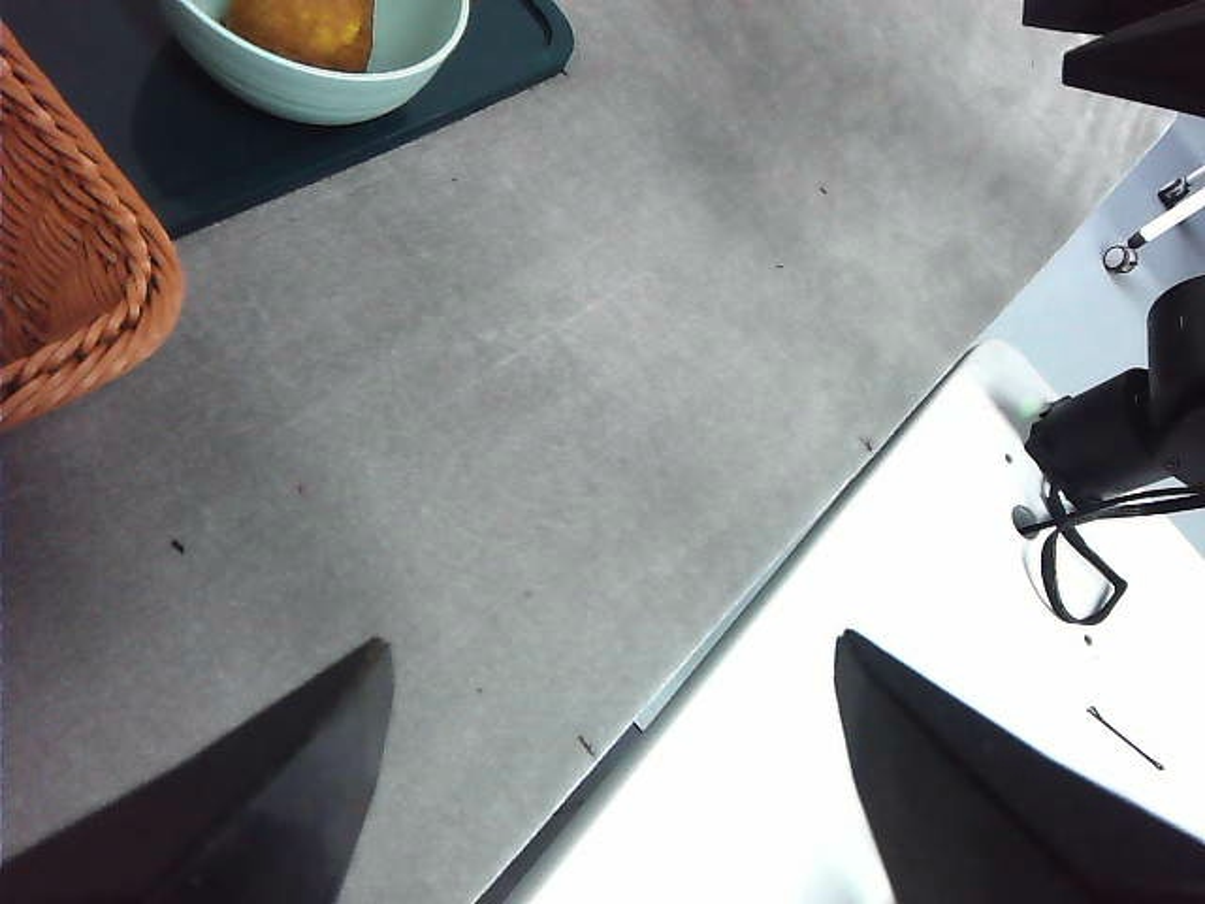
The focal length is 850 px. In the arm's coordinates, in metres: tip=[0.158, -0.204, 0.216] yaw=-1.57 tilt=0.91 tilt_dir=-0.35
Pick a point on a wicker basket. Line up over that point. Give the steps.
Wicker basket: at (89, 264)
Going straight down, the gripper lands at: (381, 797)
Gap right in the picture ≈ -0.113 m
Gap up in the picture ≈ 0.140 m
Picture right, in the arm's axes = (cos(yaw), sin(yaw)) = (cos(-1.57), sin(-1.57)) = (0.001, -1.000)
Picture up, in the arm's axes = (-sin(yaw), cos(yaw)) = (1.000, 0.001)
Move = gap right × picture right + gap up × picture up = -0.113 × (0.001, -1.000) + 0.140 × (1.000, 0.001) = (0.140, 0.113) m
New position = tip + move = (0.158, -0.204) + (0.140, 0.113) = (0.298, -0.091) m
Distance to move = √(0.140² + 0.113²) = 0.180 m
Lined up before moving (within 0.02 m)? 0.180 ≥ 0.02, so no
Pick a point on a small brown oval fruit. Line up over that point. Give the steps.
Small brown oval fruit: at (321, 32)
Going straight down, the gripper lands at: (381, 797)
Gap right in the picture ≈ -0.065 m
Gap up in the picture ≈ 0.263 m
Picture right, in the arm's axes = (cos(yaw), sin(yaw)) = (cos(-1.57), sin(-1.57)) = (0.001, -1.000)
Picture up, in the arm's axes = (-sin(yaw), cos(yaw)) = (1.000, 0.001)
Move = gap right × picture right + gap up × picture up = -0.065 × (0.001, -1.000) + 0.263 × (1.000, 0.001) = (0.263, 0.065) m
New position = tip + move = (0.158, -0.204) + (0.263, 0.065) = (0.421, -0.139) m
Distance to move = √(0.263² + 0.065²) = 0.271 m
Lined up before moving (within 0.02 m)? 0.271 ≥ 0.02, so no
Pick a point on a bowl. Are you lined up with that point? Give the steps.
Bowl: at (417, 32)
Going straight down, the gripper lands at: (381, 797)
Gap right in the picture ≈ -0.029 m (measured in the arm's xy plane; from this camera angle, the point appears right of the landing spot)
Gap up in the picture ≈ 0.293 m
Picture right, in the arm's axes = (cos(yaw), sin(yaw)) = (cos(-1.57), sin(-1.57)) = (0.001, -1.000)
Picture up, in the arm's axes = (-sin(yaw), cos(yaw)) = (1.000, 0.001)
Move = gap right × picture right + gap up × picture up = -0.029 × (0.001, -1.000) + 0.293 × (1.000, 0.001) = (0.293, 0.029) m
New position = tip + move = (0.158, -0.204) + (0.293, 0.029) = (0.451, -0.175) m
Distance to move = √(0.293² + 0.029²) = 0.294 m
Lined up (within 0.02 m)? 0.294 ≥ 0.02, so no
